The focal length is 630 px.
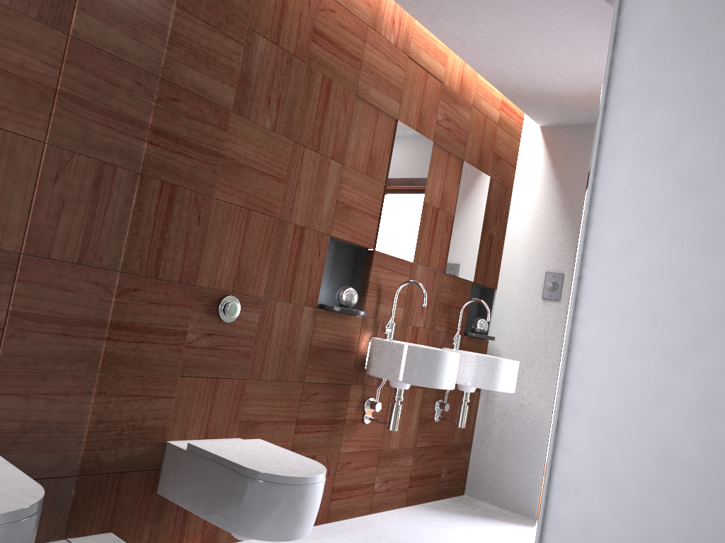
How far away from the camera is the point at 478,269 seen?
117 centimetres

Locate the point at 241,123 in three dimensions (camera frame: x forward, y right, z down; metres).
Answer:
(1.70, -0.33, -0.40)

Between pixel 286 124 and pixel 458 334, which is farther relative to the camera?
pixel 286 124

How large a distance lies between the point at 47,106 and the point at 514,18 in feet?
4.26

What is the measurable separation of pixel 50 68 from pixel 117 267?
1.98 feet

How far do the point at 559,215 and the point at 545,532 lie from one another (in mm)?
535

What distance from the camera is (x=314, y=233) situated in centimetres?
146

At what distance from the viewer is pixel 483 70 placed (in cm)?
125

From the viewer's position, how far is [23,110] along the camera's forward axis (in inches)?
67.5

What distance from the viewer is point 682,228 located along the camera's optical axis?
99 centimetres

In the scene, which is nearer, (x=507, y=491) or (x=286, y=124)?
(x=507, y=491)

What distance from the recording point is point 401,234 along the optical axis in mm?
1302

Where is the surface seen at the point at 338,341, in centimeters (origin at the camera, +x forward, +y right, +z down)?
(136, -5, 15)

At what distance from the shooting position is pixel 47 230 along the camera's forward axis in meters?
1.78

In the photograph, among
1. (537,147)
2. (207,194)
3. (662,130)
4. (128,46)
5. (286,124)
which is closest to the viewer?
(662,130)

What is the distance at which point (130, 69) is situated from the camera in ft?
6.35

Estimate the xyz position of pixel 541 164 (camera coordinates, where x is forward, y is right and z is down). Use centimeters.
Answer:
(113, 32, -19)

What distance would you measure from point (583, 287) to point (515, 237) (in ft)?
0.49

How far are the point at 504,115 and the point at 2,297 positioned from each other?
1406mm

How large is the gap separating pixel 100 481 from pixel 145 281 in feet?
1.96

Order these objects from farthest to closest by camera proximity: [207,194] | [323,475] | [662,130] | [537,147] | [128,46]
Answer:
[128,46]
[207,194]
[323,475]
[537,147]
[662,130]

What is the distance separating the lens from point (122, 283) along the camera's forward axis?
194 cm

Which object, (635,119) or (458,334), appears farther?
(458,334)
